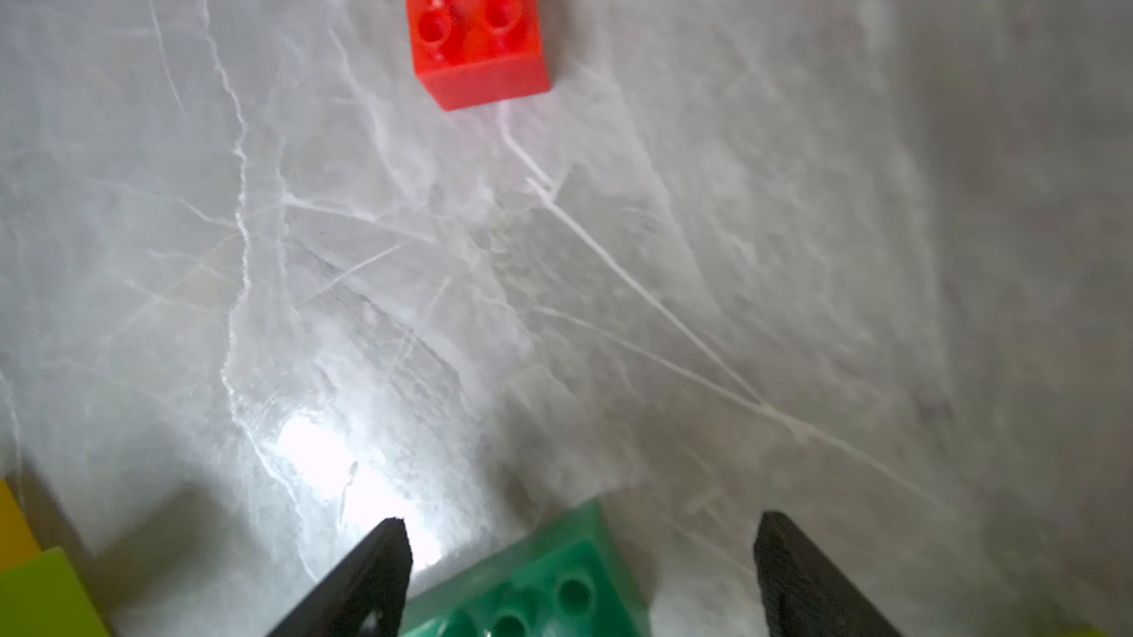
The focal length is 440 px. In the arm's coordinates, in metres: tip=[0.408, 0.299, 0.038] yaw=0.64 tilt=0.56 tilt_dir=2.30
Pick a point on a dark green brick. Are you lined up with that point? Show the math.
Dark green brick: at (524, 616)
Going straight down, the gripper lands at: (577, 523)
Gap right in the image ≈ -0.012 m
Gap up in the image ≈ -0.017 m
Image right, in the arm's axes = (cos(yaw), sin(yaw)) = (cos(0.64), sin(0.64)) = (0.802, 0.597)
Image up, in the arm's axes = (-sin(yaw), cos(yaw)) = (-0.597, 0.802)
Move = gap right × image right + gap up × image up = -0.012 × (0.802, 0.597) + (-0.017) × (-0.597, 0.802) = (0.001, -0.021) m
New position = tip + move = (0.408, 0.299) + (0.001, -0.021) = (0.409, 0.278) m
Distance to move = √(0.001² + (-0.021)²) = 0.021 m
Lined up (within 0.02 m)? 0.021 ≥ 0.02, so no
